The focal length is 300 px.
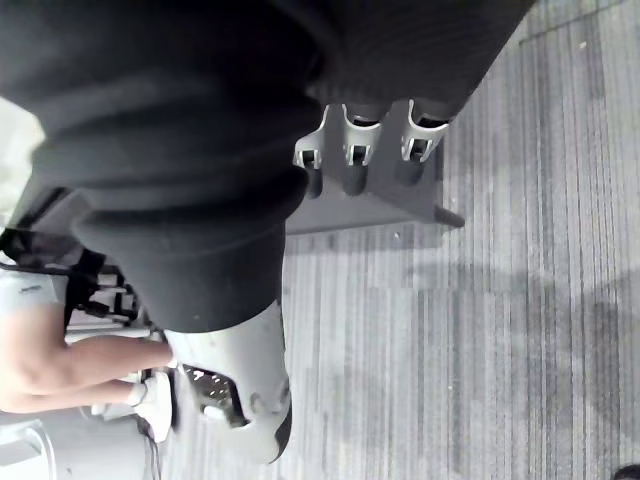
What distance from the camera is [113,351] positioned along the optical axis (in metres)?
0.903

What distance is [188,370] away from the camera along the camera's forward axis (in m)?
0.140

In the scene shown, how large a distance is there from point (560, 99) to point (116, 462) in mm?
2048

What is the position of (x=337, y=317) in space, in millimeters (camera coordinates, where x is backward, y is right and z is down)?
(-808, 66, 181)

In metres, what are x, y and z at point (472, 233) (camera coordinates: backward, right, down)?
(-0.627, 0.332, -0.035)

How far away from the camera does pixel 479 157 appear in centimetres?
64.3

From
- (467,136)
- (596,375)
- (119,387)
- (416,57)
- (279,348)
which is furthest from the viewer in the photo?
(119,387)

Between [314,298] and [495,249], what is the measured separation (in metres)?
0.472

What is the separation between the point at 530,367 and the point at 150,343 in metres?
1.079

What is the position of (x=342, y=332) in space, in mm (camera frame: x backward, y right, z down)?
(-791, 78, 217)

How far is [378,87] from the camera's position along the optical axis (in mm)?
68

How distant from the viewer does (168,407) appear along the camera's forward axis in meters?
1.297

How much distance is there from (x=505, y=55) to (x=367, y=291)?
1.980 feet

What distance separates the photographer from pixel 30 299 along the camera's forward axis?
0.807 meters

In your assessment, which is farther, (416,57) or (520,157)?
(520,157)

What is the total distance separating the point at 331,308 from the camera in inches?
32.49

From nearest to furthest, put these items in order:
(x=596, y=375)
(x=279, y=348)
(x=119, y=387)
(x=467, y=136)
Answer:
(x=279, y=348), (x=596, y=375), (x=467, y=136), (x=119, y=387)

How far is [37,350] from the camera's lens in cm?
76.2

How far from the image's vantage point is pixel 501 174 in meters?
0.609

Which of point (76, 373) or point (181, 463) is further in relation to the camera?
point (181, 463)

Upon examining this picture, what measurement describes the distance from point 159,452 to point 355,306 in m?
1.257

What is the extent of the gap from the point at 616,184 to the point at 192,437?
1.490 meters

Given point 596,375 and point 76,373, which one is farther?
point 76,373
